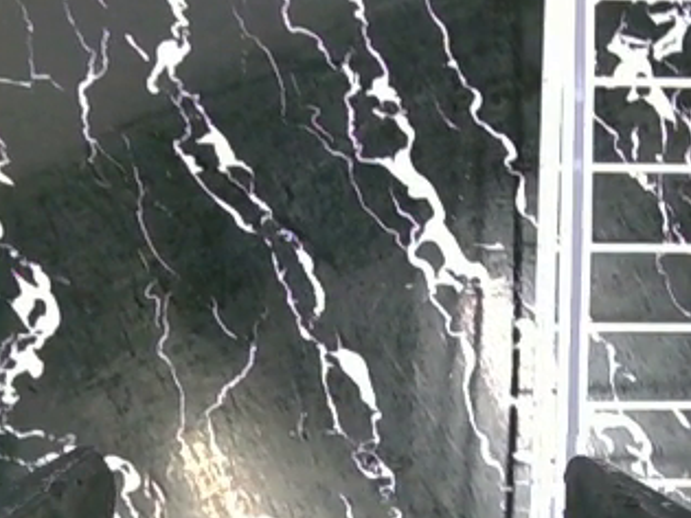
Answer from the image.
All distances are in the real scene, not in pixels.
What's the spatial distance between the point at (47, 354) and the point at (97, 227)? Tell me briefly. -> Best guess: 0.052m.
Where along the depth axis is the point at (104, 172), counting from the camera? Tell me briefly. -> 0.329m, roughly.
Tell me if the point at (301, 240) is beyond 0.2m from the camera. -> yes
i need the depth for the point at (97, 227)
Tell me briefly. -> Looks like 0.328m.
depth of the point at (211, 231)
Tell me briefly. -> Depth: 0.331m.
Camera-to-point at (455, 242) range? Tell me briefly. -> Estimated at 0.337m.
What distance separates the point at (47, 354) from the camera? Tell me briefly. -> Depth: 0.326m.
